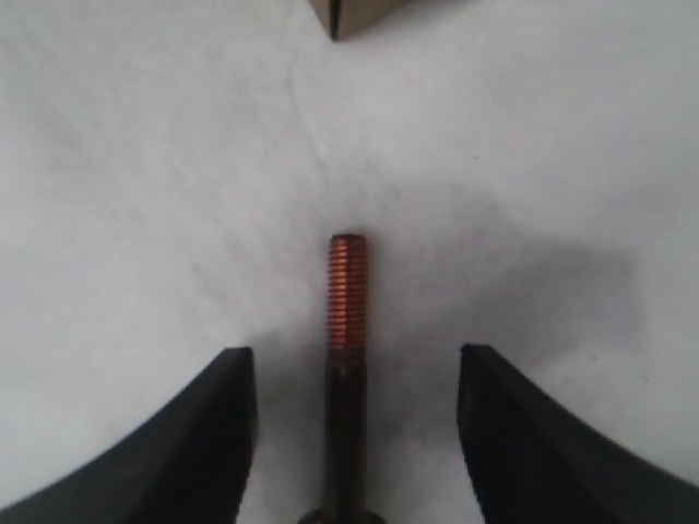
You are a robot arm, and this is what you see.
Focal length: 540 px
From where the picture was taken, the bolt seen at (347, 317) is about 13.1 centimeters away.
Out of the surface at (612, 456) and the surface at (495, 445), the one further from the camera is the surface at (495, 445).
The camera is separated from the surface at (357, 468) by 13.1 centimeters.
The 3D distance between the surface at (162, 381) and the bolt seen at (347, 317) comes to 5.1 centimeters.
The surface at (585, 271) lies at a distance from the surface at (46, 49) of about 15.0 centimeters.
